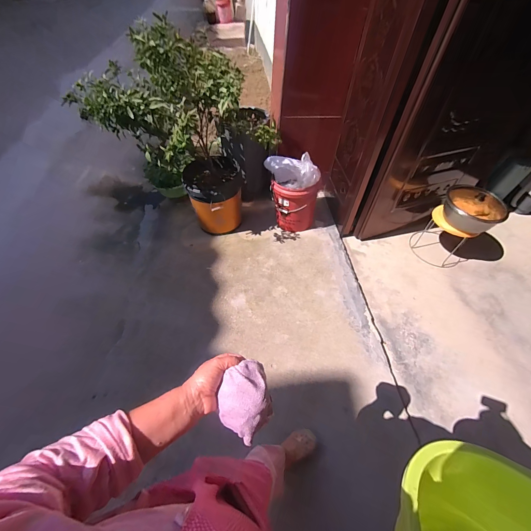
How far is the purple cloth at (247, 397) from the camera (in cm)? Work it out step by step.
Edge pixels: (247, 359), (247, 446)
Physical size ~ 13.8 cm
Size in the image = 446 - 359 = 87 px
Focal length ~ 270 px
Depth = focal length * physical size / size in the image = 270 * 13.8 / 87 = 42.8 cm
